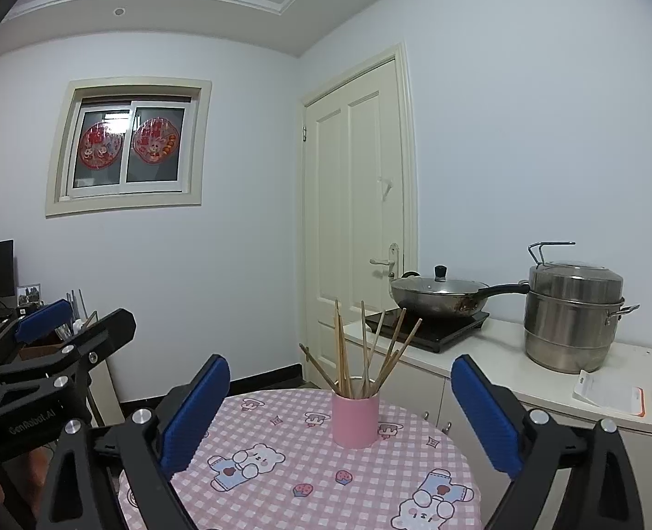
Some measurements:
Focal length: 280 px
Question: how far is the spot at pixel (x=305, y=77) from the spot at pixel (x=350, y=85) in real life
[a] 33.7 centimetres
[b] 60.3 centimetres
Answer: b

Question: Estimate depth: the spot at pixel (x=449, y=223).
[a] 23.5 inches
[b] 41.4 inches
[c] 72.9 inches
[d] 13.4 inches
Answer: b

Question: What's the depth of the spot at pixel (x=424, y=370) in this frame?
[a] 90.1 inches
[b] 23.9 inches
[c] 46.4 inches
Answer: b

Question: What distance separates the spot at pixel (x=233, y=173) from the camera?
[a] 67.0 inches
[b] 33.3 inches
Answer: a

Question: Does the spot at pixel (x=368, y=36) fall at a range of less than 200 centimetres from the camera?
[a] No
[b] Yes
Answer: b

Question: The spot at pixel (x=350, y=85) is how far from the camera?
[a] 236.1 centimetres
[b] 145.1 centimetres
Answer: b

